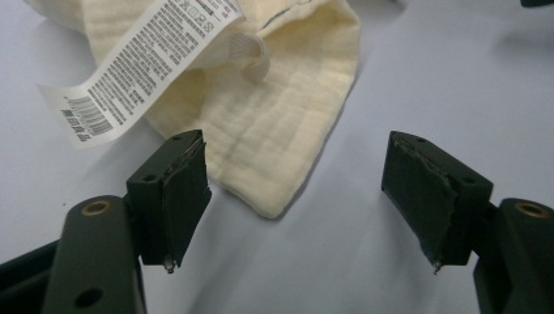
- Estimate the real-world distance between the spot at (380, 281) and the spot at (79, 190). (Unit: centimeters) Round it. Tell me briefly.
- ~13 centimeters
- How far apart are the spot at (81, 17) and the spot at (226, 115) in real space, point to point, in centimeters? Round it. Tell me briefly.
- Roughly 8 centimeters in a straight line.
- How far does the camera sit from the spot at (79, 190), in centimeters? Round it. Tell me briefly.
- Around 12 centimeters.
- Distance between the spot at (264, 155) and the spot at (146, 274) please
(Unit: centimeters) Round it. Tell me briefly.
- 6 centimeters
